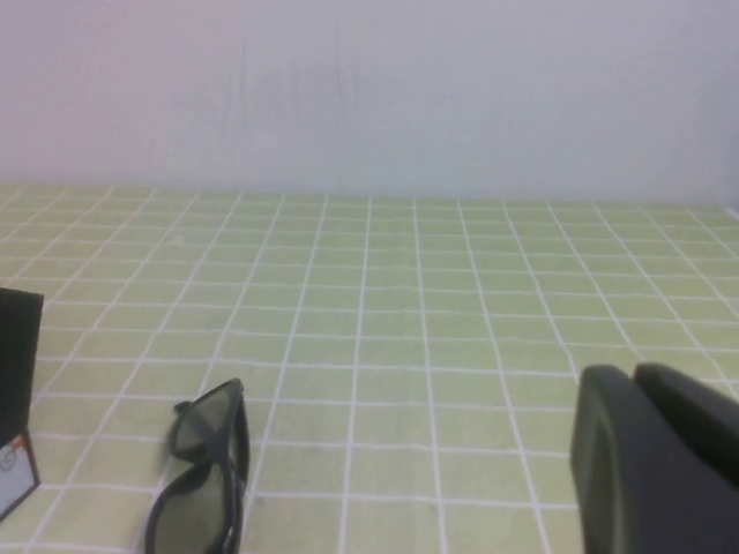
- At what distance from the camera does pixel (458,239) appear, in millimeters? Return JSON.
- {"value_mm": 702}
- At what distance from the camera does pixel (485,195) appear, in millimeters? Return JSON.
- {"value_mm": 786}
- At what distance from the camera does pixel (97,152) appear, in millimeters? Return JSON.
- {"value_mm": 768}
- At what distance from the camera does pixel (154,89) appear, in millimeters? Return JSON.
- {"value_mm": 731}
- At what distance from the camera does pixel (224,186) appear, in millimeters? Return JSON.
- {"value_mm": 783}
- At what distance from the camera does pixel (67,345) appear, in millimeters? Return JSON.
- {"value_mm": 508}
